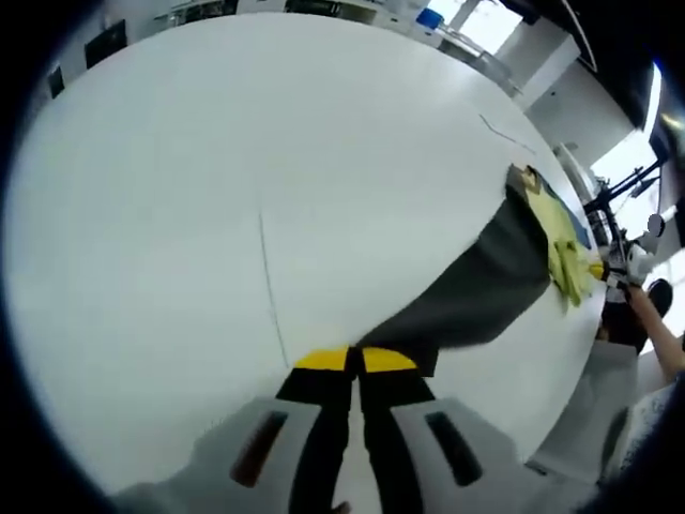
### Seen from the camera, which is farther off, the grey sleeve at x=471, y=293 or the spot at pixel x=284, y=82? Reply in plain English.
The spot at pixel x=284, y=82 is further.

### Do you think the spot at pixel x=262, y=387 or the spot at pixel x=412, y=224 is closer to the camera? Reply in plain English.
Pretty sure it's the spot at pixel x=262, y=387.

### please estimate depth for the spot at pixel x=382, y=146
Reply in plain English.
The spot at pixel x=382, y=146 sits about 21.9 cm away.

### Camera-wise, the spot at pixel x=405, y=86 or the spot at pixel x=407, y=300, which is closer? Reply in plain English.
It's the spot at pixel x=407, y=300.

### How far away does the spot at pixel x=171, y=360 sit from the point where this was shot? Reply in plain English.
Looks like 9.9 cm.

